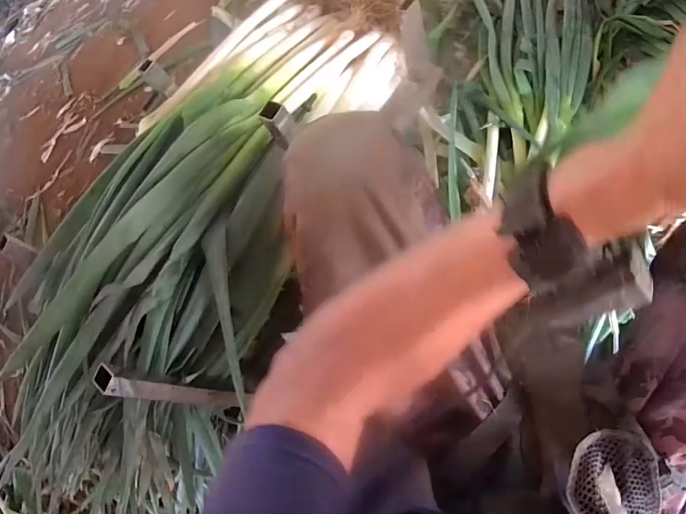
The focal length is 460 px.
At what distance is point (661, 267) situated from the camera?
0.417 m

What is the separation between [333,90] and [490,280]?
55.2 cm

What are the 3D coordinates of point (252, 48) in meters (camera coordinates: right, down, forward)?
(-0.160, -0.349, 0.715)

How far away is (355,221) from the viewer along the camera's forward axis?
1.327 feet

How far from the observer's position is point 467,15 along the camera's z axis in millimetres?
1017

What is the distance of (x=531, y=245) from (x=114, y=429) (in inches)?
26.75

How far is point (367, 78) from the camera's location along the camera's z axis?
0.721m

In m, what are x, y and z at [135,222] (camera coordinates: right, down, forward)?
(-0.248, -0.038, 0.507)

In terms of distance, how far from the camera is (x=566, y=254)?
20.5 centimetres

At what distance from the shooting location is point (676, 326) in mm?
354

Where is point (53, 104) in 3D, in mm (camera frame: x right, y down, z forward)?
(-1105, -548, 1409)

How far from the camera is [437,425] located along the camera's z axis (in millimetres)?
410

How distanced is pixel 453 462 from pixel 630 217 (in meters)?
0.304

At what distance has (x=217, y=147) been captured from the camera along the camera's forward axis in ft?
1.877

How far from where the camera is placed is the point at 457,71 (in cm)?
97.9
